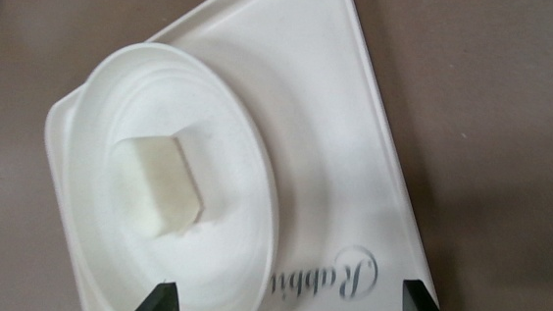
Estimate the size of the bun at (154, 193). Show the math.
Real size ≈ 6.0 cm
Endpoints: (137, 137), (167, 233)
Apparent size = √((167 − 137)² + (233 − 137)²) = 101 px
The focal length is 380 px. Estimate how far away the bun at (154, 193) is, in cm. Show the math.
Distance from the camera = focal length × real size / apparent size = 380 × 6.0 / 101 = 22.6 cm
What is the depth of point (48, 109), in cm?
35.0
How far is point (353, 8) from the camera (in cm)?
18.4
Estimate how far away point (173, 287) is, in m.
0.144
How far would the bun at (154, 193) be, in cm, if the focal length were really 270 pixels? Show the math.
Distance from the camera = focal length × real size / apparent size = 270 × 6.0 / 101 = 16.0 cm
